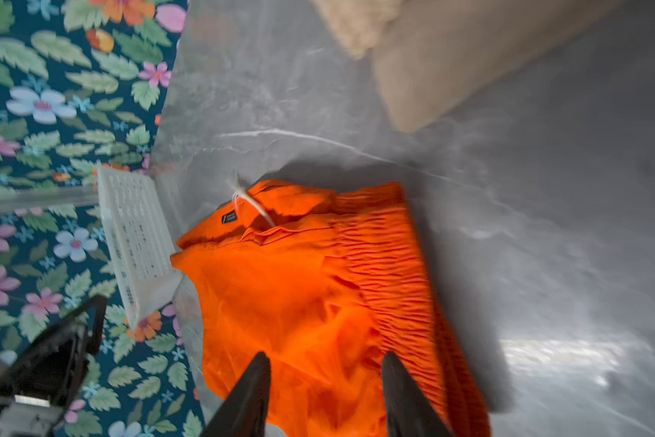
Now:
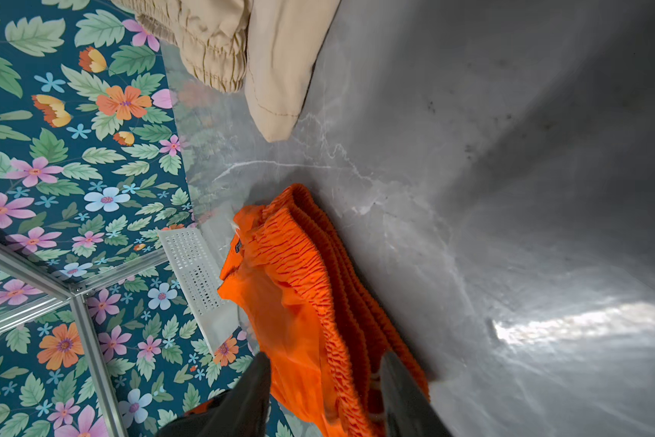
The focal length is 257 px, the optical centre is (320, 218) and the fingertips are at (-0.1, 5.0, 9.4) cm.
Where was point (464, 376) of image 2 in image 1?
[538, 415]
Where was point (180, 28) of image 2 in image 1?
out of view
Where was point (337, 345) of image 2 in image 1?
[427, 367]
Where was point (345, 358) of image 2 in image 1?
[440, 382]
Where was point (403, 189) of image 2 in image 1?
[556, 231]
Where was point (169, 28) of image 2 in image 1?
out of view
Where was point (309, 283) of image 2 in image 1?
[395, 292]
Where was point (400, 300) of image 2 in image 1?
[484, 330]
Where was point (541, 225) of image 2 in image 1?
out of view
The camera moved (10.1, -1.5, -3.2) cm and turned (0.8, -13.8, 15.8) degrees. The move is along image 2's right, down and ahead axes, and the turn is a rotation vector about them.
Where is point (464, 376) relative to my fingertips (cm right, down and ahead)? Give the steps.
In image 1: (538, 415)
Lens distortion: small
Without the rotation = (538, 415) rotated by (-0.8, 13.8, -15.8) degrees = (750, 388)
Shift in x = 750 − 464 = 286 px
Pixels from centre = 750 − 320 = 430 px
Depth = (focal length × move right − pixels from centre × move ahead) / shift = (257 × 10.1 − 430 × (-3.2)) / 286 = (2595.7 − (-1376)) / 286 = 3971.7 / 286 = 13.9 cm
Right of the camera ≈ 7.8 cm
Down from the camera ≈ 8.1 cm
From the fingertips = (right, down, depth) − fingertips = (7.8, 8.1, 13.9) − (-0.1, 5.0, 9.4) = (7.9, 3.1, 4.5) cm
Between the fingers? no
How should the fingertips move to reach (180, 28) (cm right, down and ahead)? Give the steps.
In image 1: out of view, so can't triangulate
Depth ≈ 16.8 cm
Right of the camera ≈ -9.3 cm
Down from the camera ≈ -11.7 cm
From the fingertips = (right, down, depth) − fingertips = (-9.3, -11.7, 16.8) − (-0.1, 5.0, 9.4) = (-9.2, -16.7, 7.4) cm
Between the fingers? no
